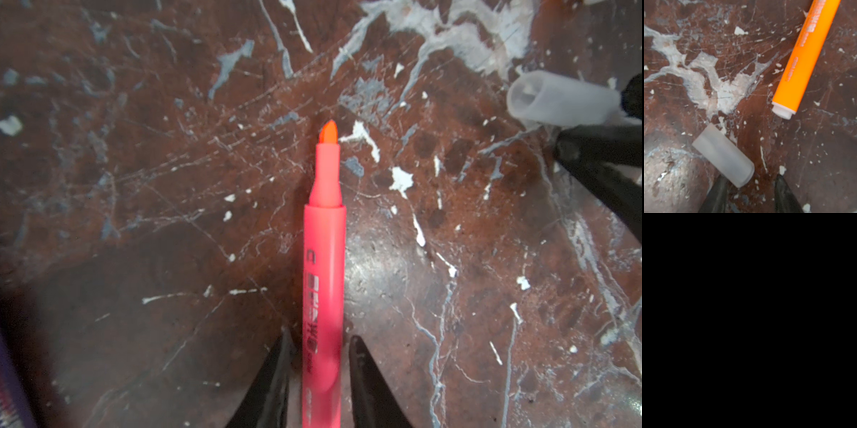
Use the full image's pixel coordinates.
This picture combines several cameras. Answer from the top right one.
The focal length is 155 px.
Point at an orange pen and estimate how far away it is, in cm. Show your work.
Location: (813, 35)
Opposite edges: (802, 28), (825, 38)
Apparent size = sqrt((825 - 802)^2 + (38 - 28)^2) = 25 px
Actual size ≈ 1.5 cm
Distance from the camera = focal length * actual size / apparent size = 155 * 1.5 / 25 = 9.3 cm
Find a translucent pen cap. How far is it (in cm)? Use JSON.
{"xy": [723, 156], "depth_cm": 9.7}
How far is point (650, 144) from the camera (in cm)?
9.4
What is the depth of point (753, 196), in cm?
10.0
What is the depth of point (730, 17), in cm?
9.8
